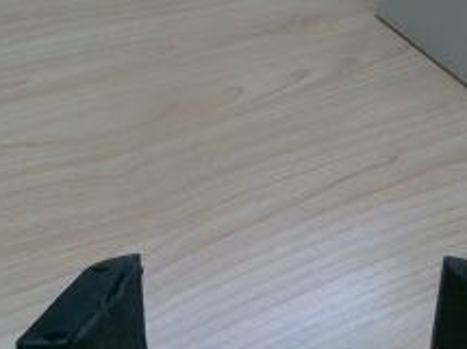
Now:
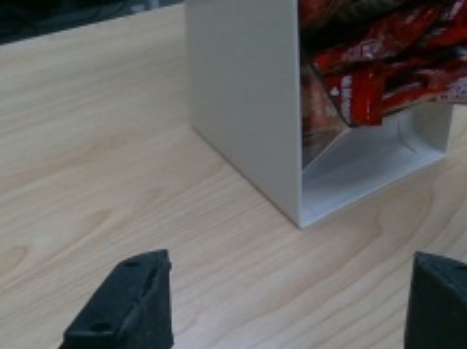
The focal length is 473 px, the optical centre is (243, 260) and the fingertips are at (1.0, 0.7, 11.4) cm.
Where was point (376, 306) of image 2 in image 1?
out of view
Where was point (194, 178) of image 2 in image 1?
[383, 55]
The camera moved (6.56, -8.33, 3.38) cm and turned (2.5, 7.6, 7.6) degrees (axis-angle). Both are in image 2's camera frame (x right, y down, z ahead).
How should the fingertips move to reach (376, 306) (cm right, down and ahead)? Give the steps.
In image 1: out of view, so can't triangulate
Estimated depth ≈ 24.8 cm
Right of the camera = (x - centre x) · depth / focal length = (376 - 243) · 24.8 / 473 = 7.0 cm
Down from the camera = (y - centre y) · depth / focal length = (306 - 260) · 24.8 / 473 = 2.4 cm
Offset = (right, down, depth) - fingertips = (7.0, 2.4, 24.8) - (1.0, 0.7, 11.4) = (6.0, 1.7, 13.4) cm
Between the fingers? no
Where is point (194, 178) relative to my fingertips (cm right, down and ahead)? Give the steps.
In image 1: (383, 55)
Lens distortion: small
Corrected for the turn = (383, 55) rotated by (-2.5, -7.6, -7.6) degrees = (290, 72)
Disparity in y = 72 - 178 = -106 px
Pixels from centre = 72 - 260 = -188 px
Depth = (focal length · move down - pixels from centre · move ahead) / disparity = (473 · (-8.33) - (-188) · 3.38) / (-106) = (-3940.09 - (-635.44)) / (-106) = -3304.65 / (-106) = 31.2 cm
Right of the camera = (x - centre x) · depth / focal length = (194 - 243) · 31.2 / 473 = -3.2 cm
Down from the camera = (y - centre y) · depth / focal length = (178 - 260) · 31.2 / 473 = -5.4 cm
Offset = (right, down, depth) - fingertips = (-3.2, -5.4, 31.2) - (1.0, 0.7, 11.4) = (-4.2, -6.1, 19.8) cm
Between the fingers? no
